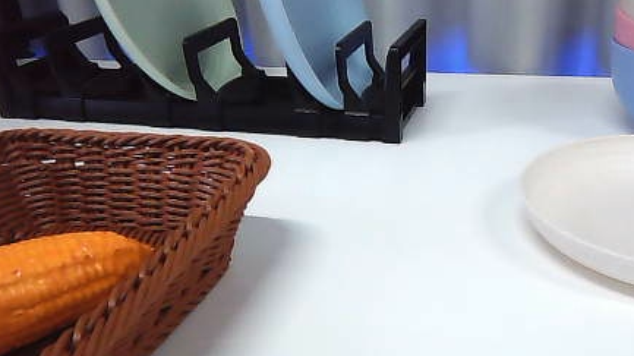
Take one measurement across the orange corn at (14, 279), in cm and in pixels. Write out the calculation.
Physical size ≈ 4.6 cm
Opposite edges: (4, 245), (33, 339)
Size in pixels = √((33 - 4)² + (339 - 245)²) = 98 px
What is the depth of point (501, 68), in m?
0.760
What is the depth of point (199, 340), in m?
0.338
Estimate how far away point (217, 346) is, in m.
0.333
